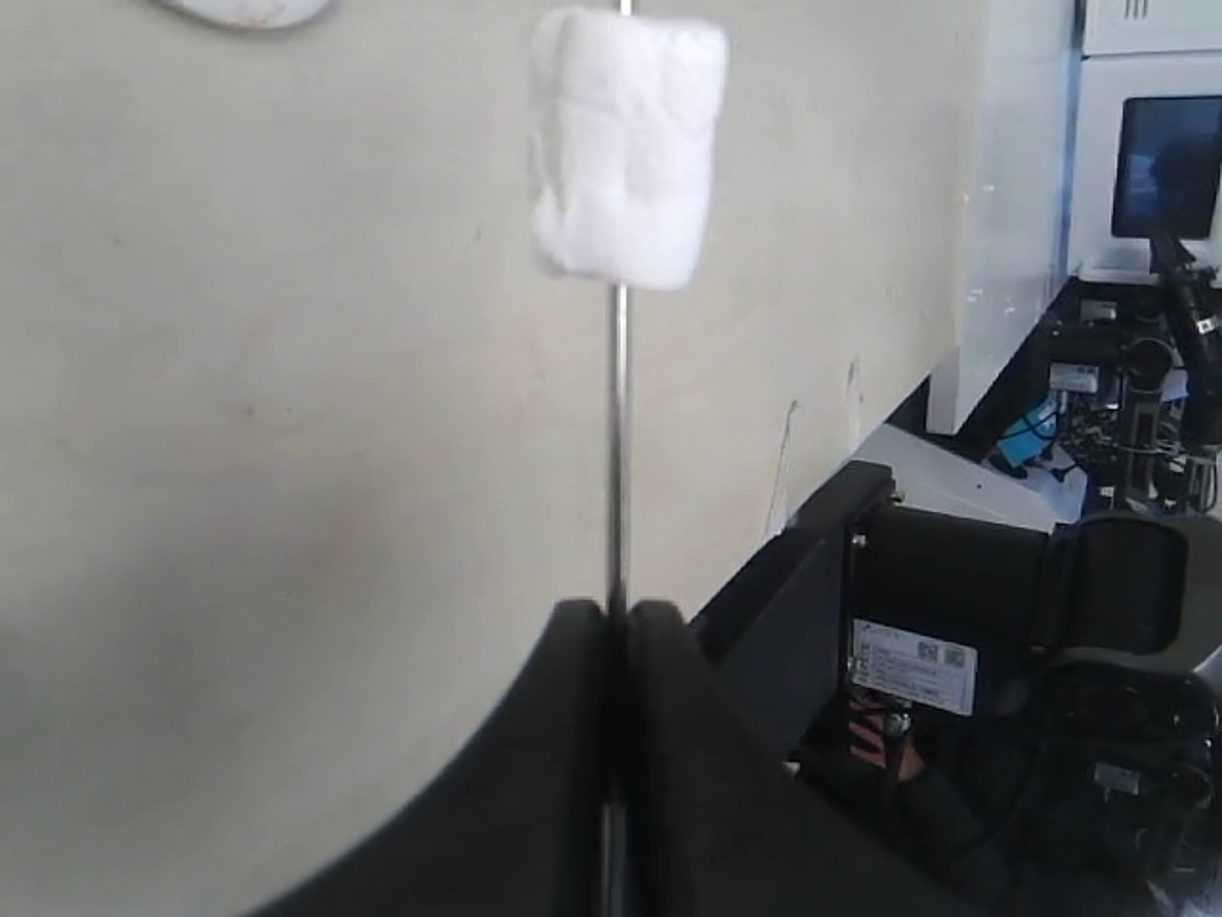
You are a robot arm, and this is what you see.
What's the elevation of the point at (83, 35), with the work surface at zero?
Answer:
It's 0.0 cm up.
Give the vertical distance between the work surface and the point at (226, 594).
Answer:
It's 0.0 cm up.
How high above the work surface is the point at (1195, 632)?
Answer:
Its height is 17.3 cm.
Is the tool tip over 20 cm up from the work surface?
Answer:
No
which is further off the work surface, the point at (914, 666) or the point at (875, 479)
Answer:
It's the point at (914, 666).
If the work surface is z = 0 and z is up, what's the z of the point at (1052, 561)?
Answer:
Its height is 11.3 cm.
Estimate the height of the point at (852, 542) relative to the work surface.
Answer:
Its height is 2.4 cm.
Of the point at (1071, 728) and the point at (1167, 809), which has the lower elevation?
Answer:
The point at (1071, 728) is lower.
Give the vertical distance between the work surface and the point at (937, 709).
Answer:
Its height is 6.7 cm.
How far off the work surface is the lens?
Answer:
It's 14.7 cm up.
